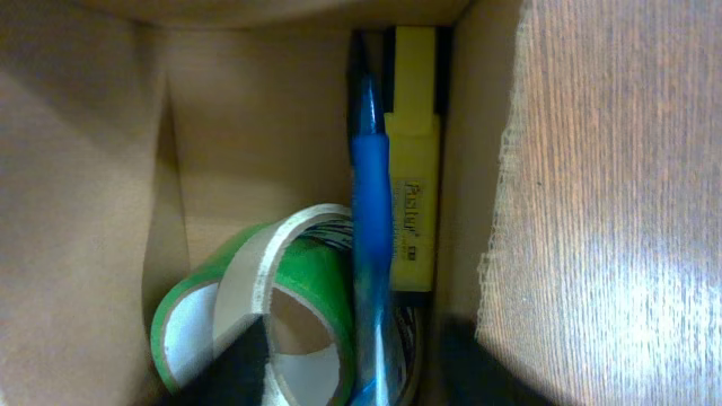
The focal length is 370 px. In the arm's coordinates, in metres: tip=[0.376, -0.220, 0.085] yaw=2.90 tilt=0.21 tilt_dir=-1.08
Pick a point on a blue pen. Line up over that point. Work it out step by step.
Blue pen: at (377, 345)
Going straight down, the gripper lands at: (376, 259)
Error right in the image ≈ 0.002 m
Error up in the image ≈ -0.029 m
Image right, in the arm's axes = (cos(yaw), sin(yaw)) = (cos(2.90), sin(2.90)) = (-0.971, 0.239)
Image up, in the arm's axes = (-sin(yaw), cos(yaw)) = (-0.239, -0.971)
Move = error right * image right + error up * image up = 0.002 * (-0.971, 0.239) + (-0.029) * (-0.239, -0.971) = (0.005, 0.029) m
Target = tip + move = (0.376, -0.220) + (0.005, 0.029) = (0.381, -0.191) m
Distance to move = sqrt(0.005^2 + 0.029^2) = 0.029 m
Lined up before the move (within 0.02 m)? 0.029 >= 0.02, so no
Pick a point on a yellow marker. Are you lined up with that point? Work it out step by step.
Yellow marker: at (412, 122)
Going straight down, the gripper lands at: (376, 259)
Error right in the image ≈ 0.011 m
Error up in the image ≈ 0.049 m
Image right, in the arm's axes = (cos(yaw), sin(yaw)) = (cos(2.90), sin(2.90)) = (-0.971, 0.239)
Image up, in the arm's axes = (-sin(yaw), cos(yaw)) = (-0.239, -0.971)
Move = error right * image right + error up * image up = 0.011 * (-0.971, 0.239) + 0.049 * (-0.239, -0.971) = (-0.022, -0.045) m
Target = tip + move = (0.376, -0.220) + (-0.022, -0.045) = (0.354, -0.265) m
Distance to move = sqrt((-0.022)^2 + (-0.045)^2) = 0.050 m
Lined up (within 0.02 m)? 0.050 >= 0.02, so no
